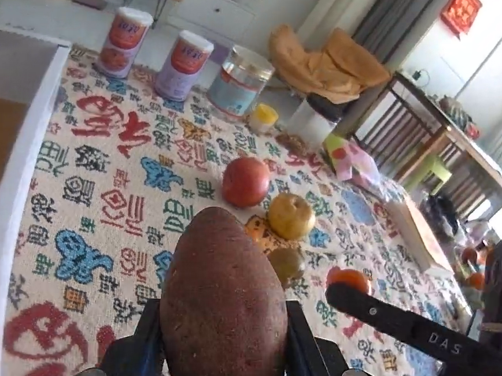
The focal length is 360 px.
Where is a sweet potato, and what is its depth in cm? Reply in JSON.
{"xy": [224, 309], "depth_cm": 9.4}
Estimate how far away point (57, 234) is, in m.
0.328
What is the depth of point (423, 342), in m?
0.195
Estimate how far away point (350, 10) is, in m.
2.430
